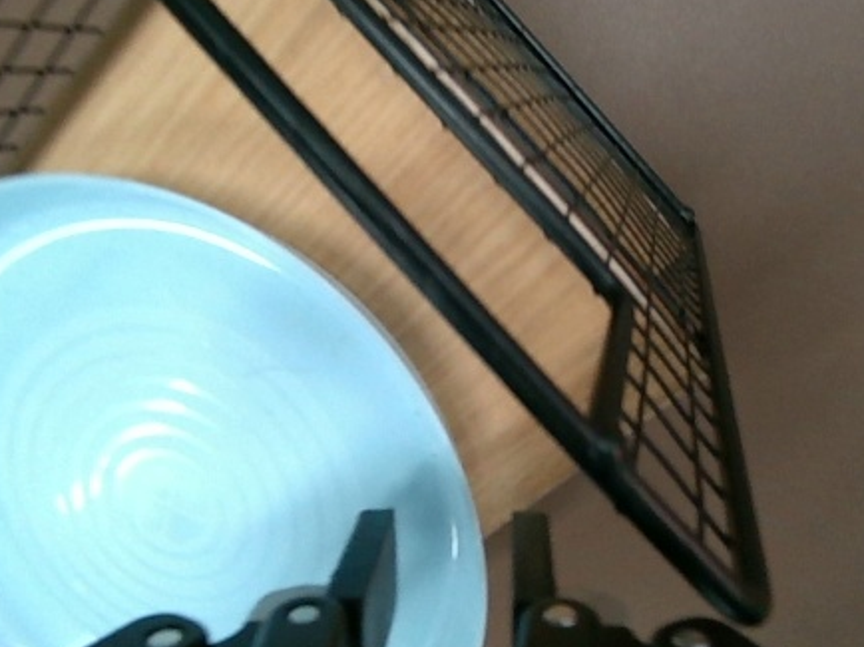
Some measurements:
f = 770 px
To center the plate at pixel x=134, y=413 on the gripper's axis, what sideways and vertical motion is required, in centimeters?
Shift 8.4 cm to the left and 2.3 cm up.
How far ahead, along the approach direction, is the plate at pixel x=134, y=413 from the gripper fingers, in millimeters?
That'd be 34 mm.
